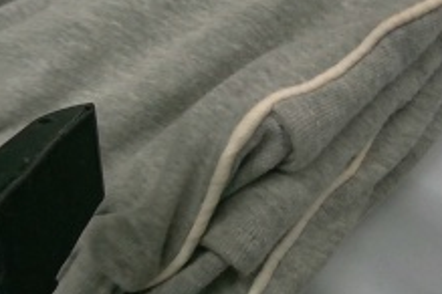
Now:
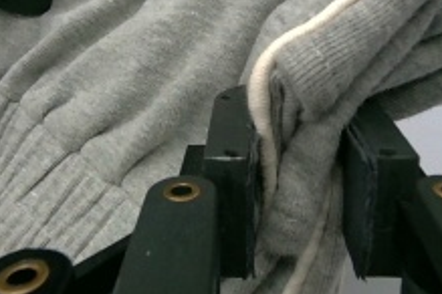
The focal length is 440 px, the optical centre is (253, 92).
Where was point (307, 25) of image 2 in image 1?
moved
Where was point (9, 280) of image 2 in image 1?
on the gripper
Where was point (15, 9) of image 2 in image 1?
moved
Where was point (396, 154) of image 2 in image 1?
on the gripper
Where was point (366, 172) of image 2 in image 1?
on the gripper
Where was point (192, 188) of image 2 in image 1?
on the gripper
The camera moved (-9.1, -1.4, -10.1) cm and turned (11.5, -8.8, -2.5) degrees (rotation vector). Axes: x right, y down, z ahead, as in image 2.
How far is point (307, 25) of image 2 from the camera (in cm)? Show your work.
Same point in image 1: it moved, so can't triangulate
Depth ≈ 8.3 cm
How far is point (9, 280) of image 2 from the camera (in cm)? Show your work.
Same point in image 1: it moves with the camera, so can't triangulate
Depth ≈ 5.6 cm
